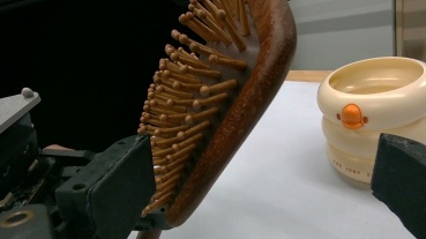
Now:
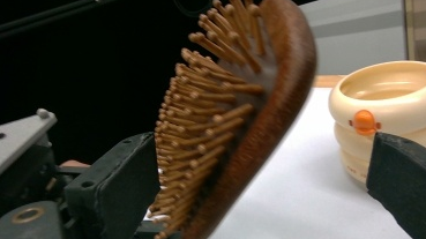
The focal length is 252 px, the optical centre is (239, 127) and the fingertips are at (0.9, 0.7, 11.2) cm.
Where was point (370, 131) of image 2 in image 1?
[357, 125]
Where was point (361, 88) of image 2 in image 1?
[350, 82]
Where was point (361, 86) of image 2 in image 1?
[350, 80]
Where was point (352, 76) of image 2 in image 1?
[342, 70]
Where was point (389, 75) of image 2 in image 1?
[378, 71]
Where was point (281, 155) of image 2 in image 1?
[267, 147]
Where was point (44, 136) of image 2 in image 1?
[27, 116]
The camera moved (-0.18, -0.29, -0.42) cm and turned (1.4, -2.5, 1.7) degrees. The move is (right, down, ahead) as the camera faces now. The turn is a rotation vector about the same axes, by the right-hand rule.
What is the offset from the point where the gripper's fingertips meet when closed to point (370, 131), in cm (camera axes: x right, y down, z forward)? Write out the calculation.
In image 1: (357, 125)
Lens distortion: small
Without the rotation = (357, 125) rotated by (-1.4, 2.5, -1.7) degrees = (371, 127)
Disparity in y = 127 - 131 = -4 px, too small to triangulate
Estimated depth: about 20.7 cm
Right of the camera = (x - centre x) * depth / focal length = (370 - 239) * 20.7 / 252 = 10.8 cm
Down from the camera = (y - centre y) * depth / focal length = (131 - 127) * 20.7 / 252 = 0.3 cm
From the fingertips = (right, down, depth) - fingertips = (10.8, 0.3, 20.7) - (0.9, 0.7, 11.2) = (9.9, -0.4, 9.5) cm
Between the fingers? no
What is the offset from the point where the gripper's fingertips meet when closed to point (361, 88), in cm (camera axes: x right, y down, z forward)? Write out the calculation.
In image 1: (350, 82)
Lens distortion: small
Without the rotation = (350, 82) rotated by (-1.4, 2.5, -1.7) degrees = (362, 84)
Disparity in y = 84 - 88 = -4 px, too small to triangulate
Estimated depth: about 26.2 cm
Right of the camera = (x - centre x) * depth / focal length = (361 - 239) * 26.2 / 252 = 12.7 cm
Down from the camera = (y - centre y) * depth / focal length = (88 - 127) * 26.2 / 252 = -4.1 cm
From the fingertips = (right, down, depth) - fingertips = (12.7, -4.1, 26.2) - (0.9, 0.7, 11.2) = (11.8, -4.8, 15.0) cm
Between the fingers? no
